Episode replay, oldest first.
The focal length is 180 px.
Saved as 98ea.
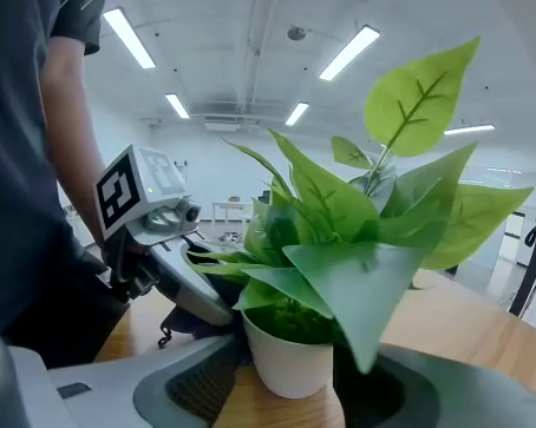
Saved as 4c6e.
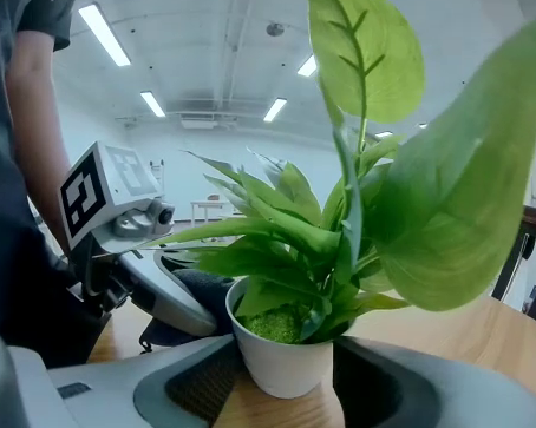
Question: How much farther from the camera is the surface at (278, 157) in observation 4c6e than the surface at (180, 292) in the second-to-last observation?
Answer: 205.0 inches.

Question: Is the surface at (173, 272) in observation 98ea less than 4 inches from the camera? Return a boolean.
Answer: False

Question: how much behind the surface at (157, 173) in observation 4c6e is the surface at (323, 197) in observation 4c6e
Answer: Approximately 50.8 inches.

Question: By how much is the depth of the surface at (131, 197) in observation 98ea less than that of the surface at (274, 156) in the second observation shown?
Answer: 203.6 inches.

